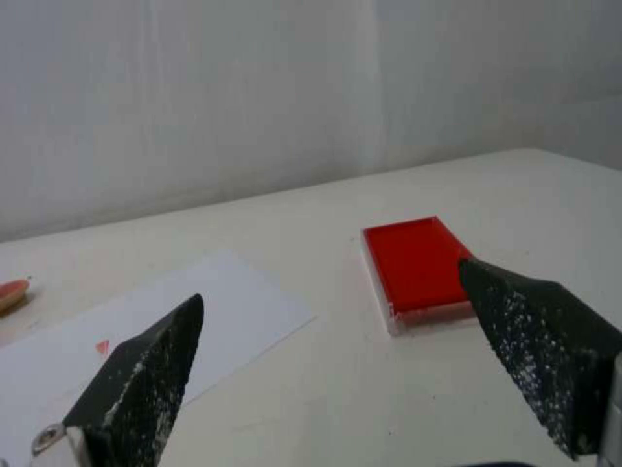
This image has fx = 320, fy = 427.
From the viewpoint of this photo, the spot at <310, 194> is 51.5 centimetres away.
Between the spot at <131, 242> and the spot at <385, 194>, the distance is 38.4 centimetres.
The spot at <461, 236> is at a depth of 31.7 centimetres.
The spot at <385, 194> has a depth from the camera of 46.0 centimetres.
